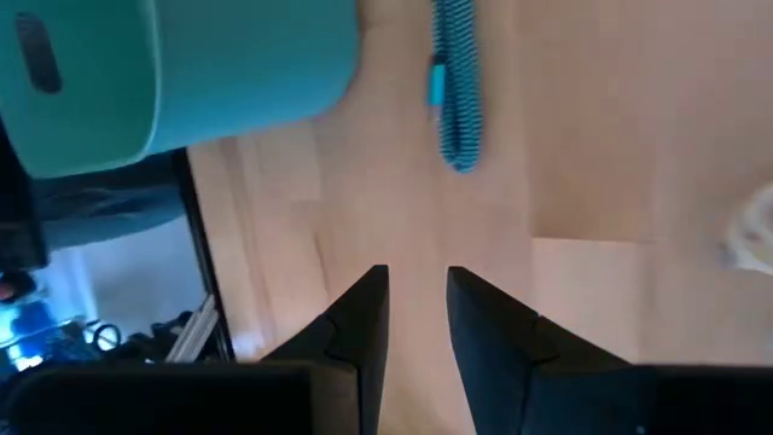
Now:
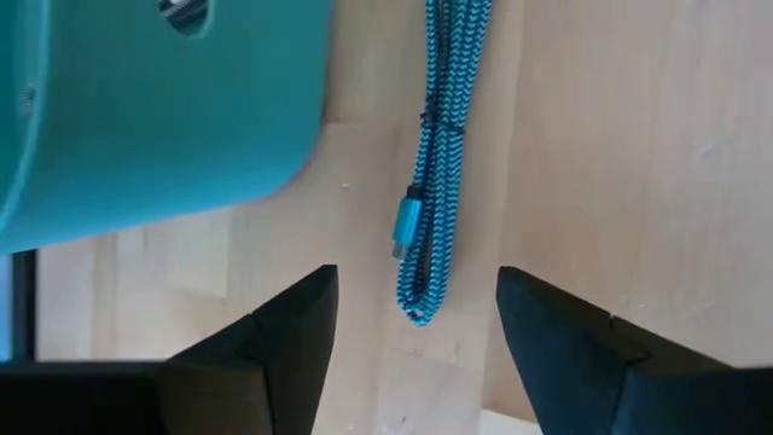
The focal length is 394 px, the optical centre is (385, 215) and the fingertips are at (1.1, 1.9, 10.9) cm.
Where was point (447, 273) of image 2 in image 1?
[478, 123]
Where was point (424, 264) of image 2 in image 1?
[457, 119]
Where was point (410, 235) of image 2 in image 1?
[440, 96]
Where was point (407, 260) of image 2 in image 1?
[443, 120]
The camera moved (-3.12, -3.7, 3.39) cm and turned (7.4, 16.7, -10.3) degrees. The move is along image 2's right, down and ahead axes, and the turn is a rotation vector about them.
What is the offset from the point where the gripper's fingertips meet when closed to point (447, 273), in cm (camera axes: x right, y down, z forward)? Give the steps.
Same point in image 1: (478, 123)
Lens distortion: small
Without the rotation = (478, 123) rotated by (-7.4, -16.7, 10.3) degrees = (371, 184)
Disparity in y = 184 - 273 = -89 px
Pixels from centre = 184 - 215 = -31 px
Depth = (focal length * move down - pixels from centre * move ahead) / disparity = (394 * (-3.7) - (-31) * 3.39) / (-89) = (-1457.8 - (-105.09)) / (-89) = -1352.71 / (-89) = 15.2 cm
Right of the camera = (x - centre x) * depth / focal length = (447 - 385) * 15.2 / 394 = 2.4 cm
Down from the camera = (y - centre y) * depth / focal length = (273 - 215) * 15.2 / 394 = 2.2 cm
From the fingertips = (right, down, depth) - fingertips = (2.4, 2.2, 15.2) - (1.1, 1.9, 10.9) = (1.3, 0.3, 4.3) cm
Between the fingers? no
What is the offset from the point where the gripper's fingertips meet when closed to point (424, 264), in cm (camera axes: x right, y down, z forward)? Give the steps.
Same point in image 1: (457, 119)
Lens distortion: small
Without the rotation = (457, 119) rotated by (-7.4, -16.7, 10.3) degrees = (352, 176)
Disparity in y = 176 - 264 = -88 px
Pixels from centre = 176 - 215 = -39 px
Depth = (focal length * move down - pixels from centre * move ahead) / disparity = (394 * (-3.7) - (-39) * 3.39) / (-88) = (-1457.8 - (-132.21)) / (-88) = -1325.59 / (-88) = 15.1 cm
Right of the camera = (x - centre x) * depth / focal length = (424 - 385) * 15.1 / 394 = 1.5 cm
Down from the camera = (y - centre y) * depth / focal length = (264 - 215) * 15.1 / 394 = 1.9 cm
From the fingertips = (right, down, depth) - fingertips = (1.5, 1.9, 15.1) - (1.1, 1.9, 10.9) = (0.4, 0.0, 4.2) cm
Between the fingers? no
